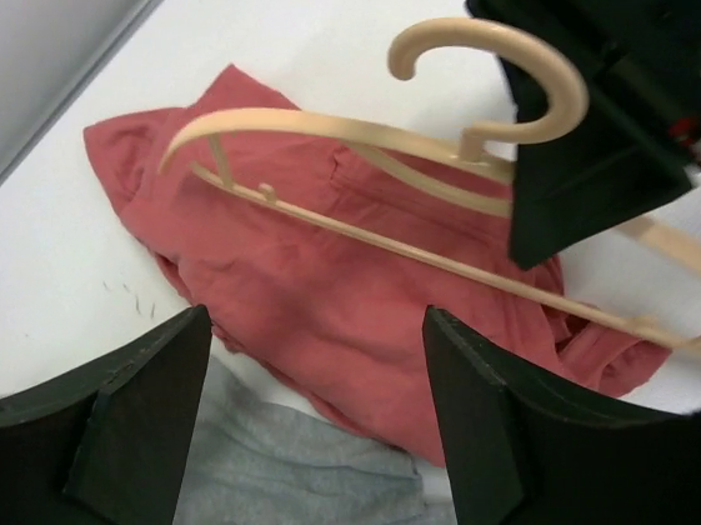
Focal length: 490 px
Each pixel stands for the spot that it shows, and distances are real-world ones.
Prompt: Length of the straight line joining pixel <238, 415> and pixel <401, 511>?
Response: around 13.9 cm

Prompt: Estimate the distance from the camera to pixel <401, 511>.
Response: around 33.5 cm

Prompt: Between pixel <506, 168> and pixel <391, 380>, which is nearer the lens?
Response: pixel <506, 168>

Prompt: Pick the nearer of pixel <238, 415> and pixel <91, 64>.
Response: pixel <238, 415>

Prompt: Which object lies further away from the lens, pixel <584, 160> or pixel <169, 4>?
Response: pixel <169, 4>

Prompt: Measure how far pixel <91, 64> and pixel <391, 380> are from each other.
Response: around 47.0 cm

Prompt: distance pixel <169, 4> and pixel <584, 160>
Response: around 46.7 cm

